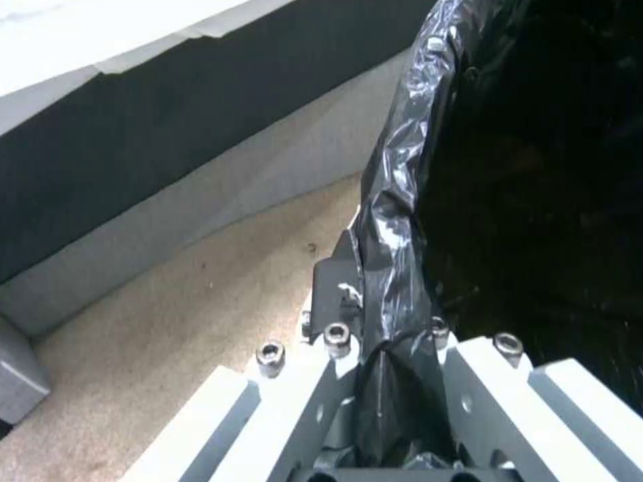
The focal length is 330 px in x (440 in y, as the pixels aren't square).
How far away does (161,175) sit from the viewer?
497 mm

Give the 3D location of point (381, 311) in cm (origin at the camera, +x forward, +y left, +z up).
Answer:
(9.9, -1.8, -1.6)

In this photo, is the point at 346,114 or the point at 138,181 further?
the point at 346,114

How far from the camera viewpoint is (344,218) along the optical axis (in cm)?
63.9

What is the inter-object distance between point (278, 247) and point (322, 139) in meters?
0.169

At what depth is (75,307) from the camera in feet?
1.867

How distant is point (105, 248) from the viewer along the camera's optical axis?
1.758 feet

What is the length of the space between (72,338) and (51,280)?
3.57 inches

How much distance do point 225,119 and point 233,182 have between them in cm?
13.4

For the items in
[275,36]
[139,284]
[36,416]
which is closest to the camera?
[275,36]

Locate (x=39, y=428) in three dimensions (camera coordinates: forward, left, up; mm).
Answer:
(483, 415, -207)

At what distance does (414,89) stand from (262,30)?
340 mm

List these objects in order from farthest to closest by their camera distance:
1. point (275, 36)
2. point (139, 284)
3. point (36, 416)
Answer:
point (139, 284) > point (36, 416) > point (275, 36)

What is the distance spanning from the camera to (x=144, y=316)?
0.571m

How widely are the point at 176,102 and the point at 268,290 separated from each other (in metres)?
0.261

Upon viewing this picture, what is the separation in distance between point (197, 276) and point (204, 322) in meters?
0.081

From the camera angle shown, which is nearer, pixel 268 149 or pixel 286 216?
pixel 268 149

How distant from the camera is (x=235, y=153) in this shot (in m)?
0.549

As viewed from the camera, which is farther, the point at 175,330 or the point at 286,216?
the point at 286,216

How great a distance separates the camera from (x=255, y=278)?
58.4 cm

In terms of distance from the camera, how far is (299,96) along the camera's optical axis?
50.5 cm

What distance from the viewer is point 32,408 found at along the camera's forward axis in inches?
19.34

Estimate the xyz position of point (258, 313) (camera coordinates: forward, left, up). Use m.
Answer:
(0.546, 0.104, -0.089)
